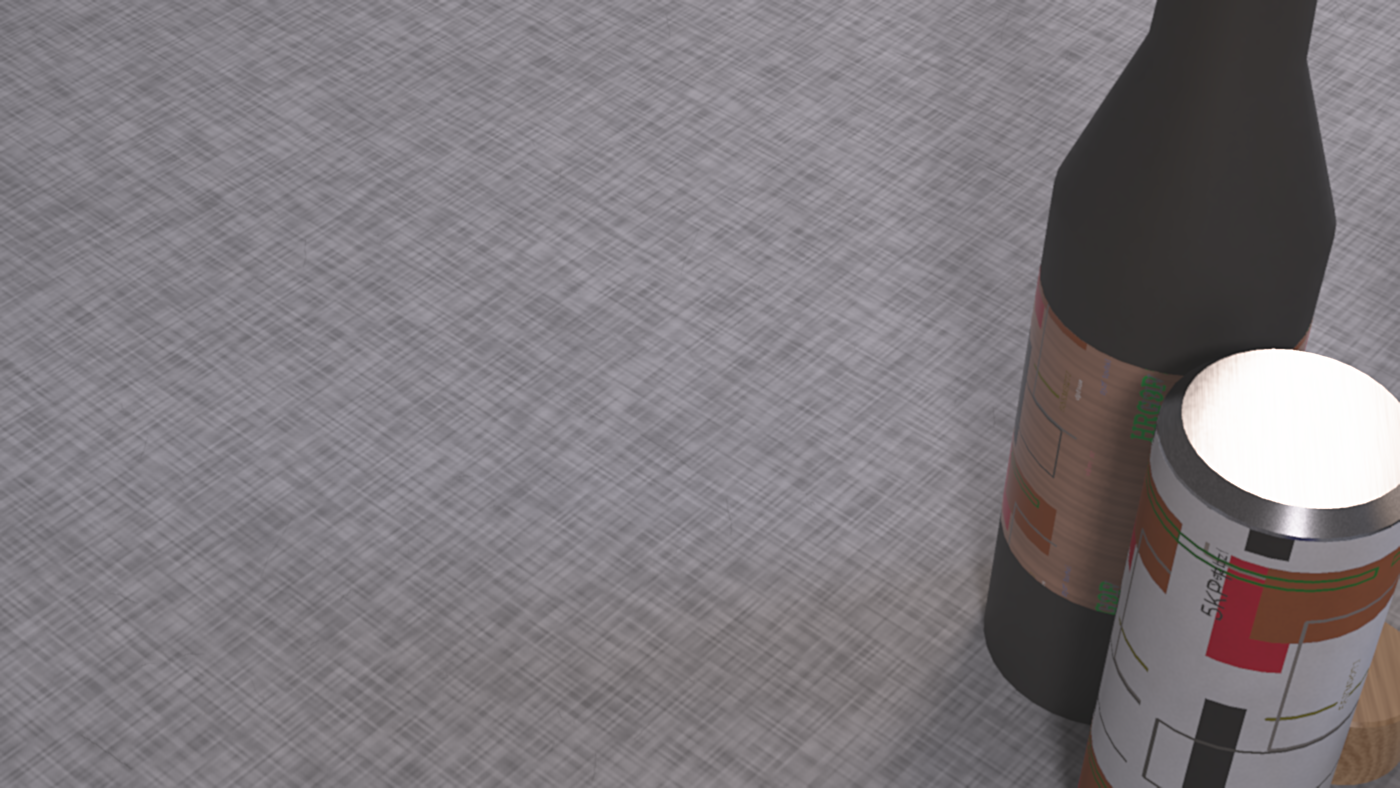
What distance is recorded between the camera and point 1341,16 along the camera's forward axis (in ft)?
2.654

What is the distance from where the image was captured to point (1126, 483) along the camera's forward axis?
518mm

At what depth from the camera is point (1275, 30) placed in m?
0.455

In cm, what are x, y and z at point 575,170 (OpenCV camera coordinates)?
(-3.9, -7.0, 73.2)

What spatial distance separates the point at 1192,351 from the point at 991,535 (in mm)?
140

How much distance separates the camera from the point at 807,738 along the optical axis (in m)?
0.567

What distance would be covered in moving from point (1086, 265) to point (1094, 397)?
3.3cm

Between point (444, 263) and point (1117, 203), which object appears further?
point (444, 263)

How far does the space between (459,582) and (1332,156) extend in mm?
326

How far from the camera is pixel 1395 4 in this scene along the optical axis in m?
0.815

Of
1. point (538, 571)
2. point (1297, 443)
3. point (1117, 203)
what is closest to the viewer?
point (1297, 443)

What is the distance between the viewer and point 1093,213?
486mm

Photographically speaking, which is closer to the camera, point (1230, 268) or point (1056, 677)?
point (1230, 268)

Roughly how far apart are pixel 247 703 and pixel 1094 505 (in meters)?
0.209

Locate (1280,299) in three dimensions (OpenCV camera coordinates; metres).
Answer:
(0.120, -0.020, 0.485)

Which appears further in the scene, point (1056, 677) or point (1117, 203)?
point (1056, 677)

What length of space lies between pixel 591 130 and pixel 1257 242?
1.030 ft

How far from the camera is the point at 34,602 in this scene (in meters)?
0.593

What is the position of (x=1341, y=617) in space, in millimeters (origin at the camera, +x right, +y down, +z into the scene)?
(125, 43, 456)

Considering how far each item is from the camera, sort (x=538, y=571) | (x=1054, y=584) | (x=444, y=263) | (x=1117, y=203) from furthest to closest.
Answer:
(x=444, y=263) → (x=538, y=571) → (x=1054, y=584) → (x=1117, y=203)

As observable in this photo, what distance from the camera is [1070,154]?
1.645ft

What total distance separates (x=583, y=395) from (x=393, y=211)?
101 mm

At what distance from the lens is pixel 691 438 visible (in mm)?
644
